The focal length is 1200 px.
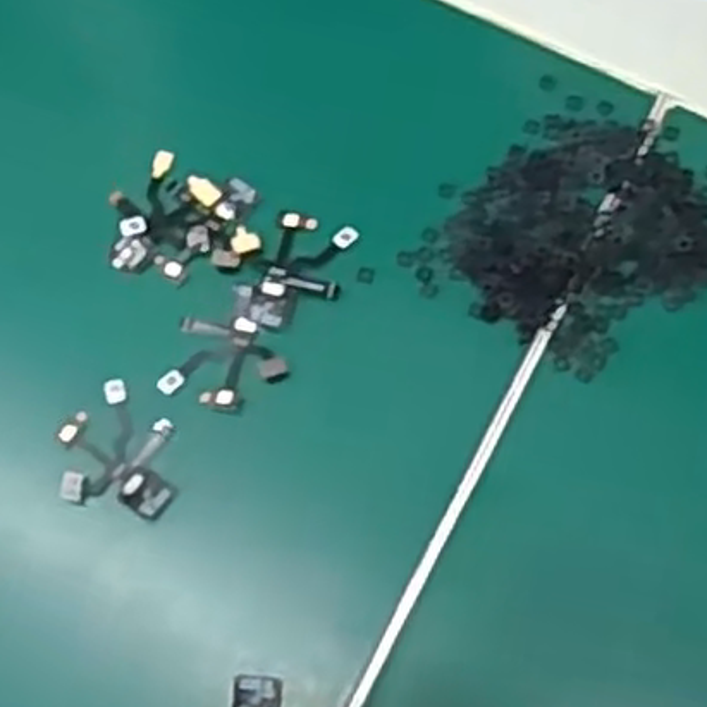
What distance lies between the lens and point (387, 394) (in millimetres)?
321

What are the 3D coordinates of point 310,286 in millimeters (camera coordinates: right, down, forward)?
(-12, -19, 329)

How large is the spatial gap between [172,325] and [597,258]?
0.12 meters

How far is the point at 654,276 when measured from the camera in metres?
0.33

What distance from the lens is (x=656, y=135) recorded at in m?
0.34

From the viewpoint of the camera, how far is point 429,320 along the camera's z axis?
32.7cm

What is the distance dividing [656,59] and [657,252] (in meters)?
0.06

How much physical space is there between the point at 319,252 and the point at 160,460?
0.235 ft

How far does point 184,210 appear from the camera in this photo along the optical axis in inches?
13.30

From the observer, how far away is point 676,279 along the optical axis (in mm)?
328

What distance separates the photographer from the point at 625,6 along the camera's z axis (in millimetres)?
354

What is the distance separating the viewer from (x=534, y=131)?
34.5cm

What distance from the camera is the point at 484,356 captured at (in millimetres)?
322

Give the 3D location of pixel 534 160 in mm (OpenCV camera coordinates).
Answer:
(52, -55, 341)

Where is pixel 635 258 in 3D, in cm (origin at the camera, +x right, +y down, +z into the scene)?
(7.8, -2.6, 33.0)
